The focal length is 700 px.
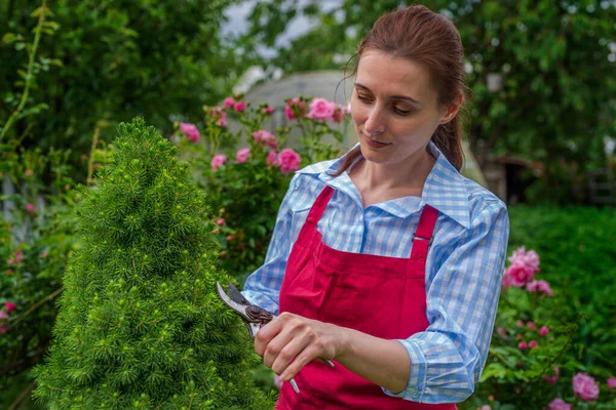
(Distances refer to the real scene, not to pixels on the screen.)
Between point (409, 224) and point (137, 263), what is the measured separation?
653 mm

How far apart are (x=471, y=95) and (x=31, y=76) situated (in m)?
2.39

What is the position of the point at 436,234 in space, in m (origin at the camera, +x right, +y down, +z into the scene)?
(0.30, 0.07, 1.65)

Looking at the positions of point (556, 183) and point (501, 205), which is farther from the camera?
point (556, 183)

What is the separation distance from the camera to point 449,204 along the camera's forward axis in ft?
5.43

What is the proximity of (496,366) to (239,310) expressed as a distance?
1.63m

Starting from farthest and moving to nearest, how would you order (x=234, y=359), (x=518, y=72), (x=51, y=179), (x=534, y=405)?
(x=518, y=72) → (x=51, y=179) → (x=534, y=405) → (x=234, y=359)

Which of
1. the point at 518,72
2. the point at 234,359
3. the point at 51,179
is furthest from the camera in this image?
the point at 518,72

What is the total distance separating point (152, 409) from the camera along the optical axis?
1.34 m

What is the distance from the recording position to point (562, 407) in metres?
2.82

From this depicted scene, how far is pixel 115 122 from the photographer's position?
488 centimetres

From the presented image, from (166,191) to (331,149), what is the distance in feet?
5.74

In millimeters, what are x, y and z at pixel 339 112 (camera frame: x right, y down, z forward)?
(146, -432, 3246)

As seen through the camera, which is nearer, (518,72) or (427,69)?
(427,69)

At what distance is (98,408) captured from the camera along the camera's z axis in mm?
1318

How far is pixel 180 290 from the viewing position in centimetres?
143

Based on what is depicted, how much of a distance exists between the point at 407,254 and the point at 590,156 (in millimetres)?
13384

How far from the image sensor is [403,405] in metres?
1.68

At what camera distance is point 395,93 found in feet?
5.20

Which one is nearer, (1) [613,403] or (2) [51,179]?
(1) [613,403]

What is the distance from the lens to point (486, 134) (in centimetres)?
1467

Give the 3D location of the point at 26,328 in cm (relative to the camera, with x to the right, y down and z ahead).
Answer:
(-128, 56, 318)

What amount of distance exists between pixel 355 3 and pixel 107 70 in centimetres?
1005
